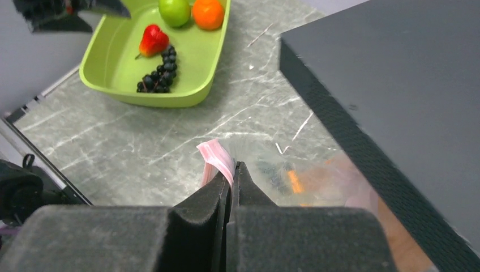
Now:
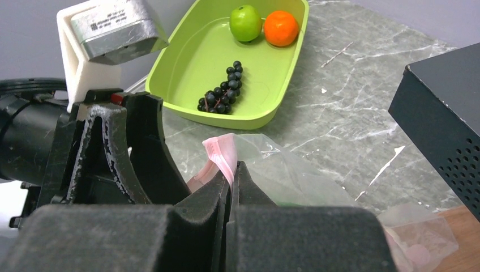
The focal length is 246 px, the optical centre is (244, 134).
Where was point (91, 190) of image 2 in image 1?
moved
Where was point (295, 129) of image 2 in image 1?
[229, 102]
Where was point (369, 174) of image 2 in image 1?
[292, 131]
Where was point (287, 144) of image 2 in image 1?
[223, 115]
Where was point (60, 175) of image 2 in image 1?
moved
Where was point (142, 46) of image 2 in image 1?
moved
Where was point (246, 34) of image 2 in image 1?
[176, 19]
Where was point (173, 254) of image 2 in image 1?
on the gripper
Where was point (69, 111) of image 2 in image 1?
moved
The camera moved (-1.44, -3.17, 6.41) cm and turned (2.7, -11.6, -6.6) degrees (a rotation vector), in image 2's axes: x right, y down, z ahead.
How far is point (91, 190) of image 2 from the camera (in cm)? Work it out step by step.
In image 1: it moved, so can't triangulate
Depth by eye ≈ 13.8 cm
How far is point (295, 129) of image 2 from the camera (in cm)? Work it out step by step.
In image 1: (229, 102)
Lens distortion: small
With the camera's turn undone = (229, 102) rotated by (-2.7, 11.6, 6.6) degrees = (282, 115)
Shift in y = 115 − 129 = -14 px
Pixels from centre = 115 − 134 = -19 px
Depth = (focal length × move down − pixels from centre × move ahead) ÷ shift = (246 × (-3.17) − (-19) × 6.41) ÷ (-14) = (-779.82 − (-121.79)) ÷ (-14) = -658.03 ÷ (-14) = 47.0 cm
